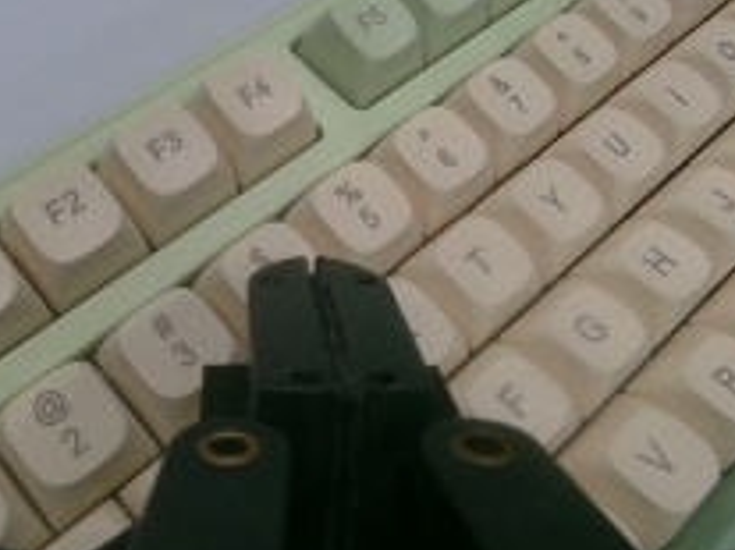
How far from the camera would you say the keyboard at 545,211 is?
~137 mm.

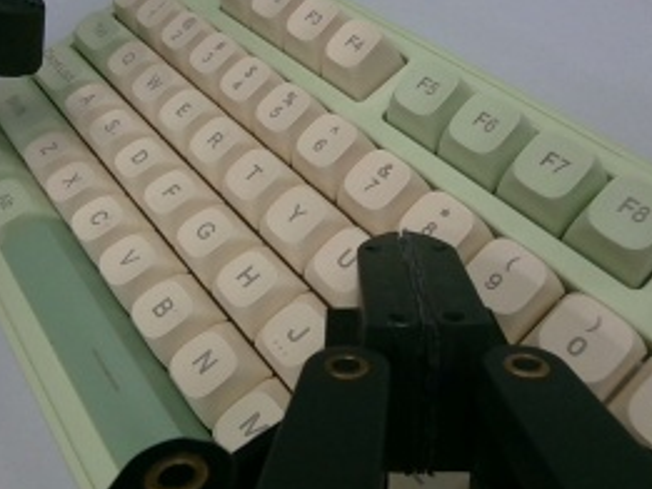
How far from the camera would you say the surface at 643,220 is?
~104 mm.

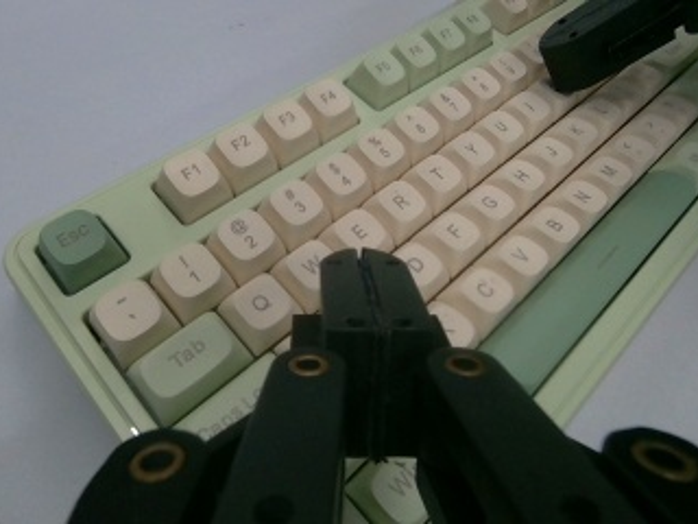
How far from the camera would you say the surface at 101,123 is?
~199 mm.

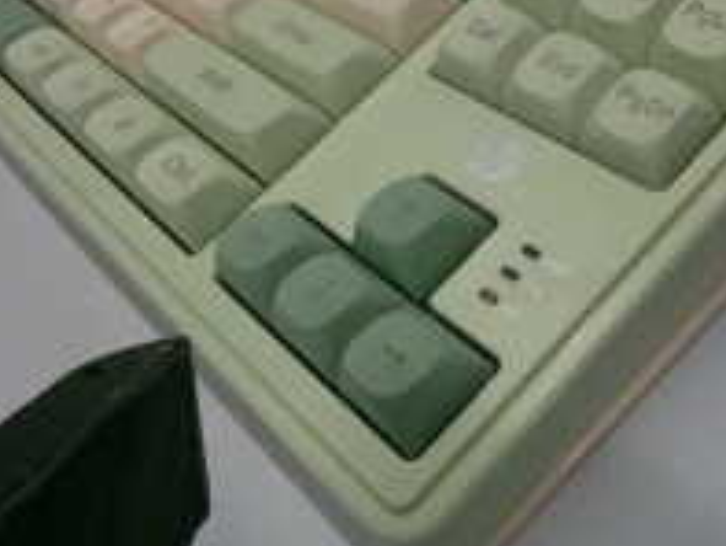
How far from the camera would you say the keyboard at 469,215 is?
~132 mm.

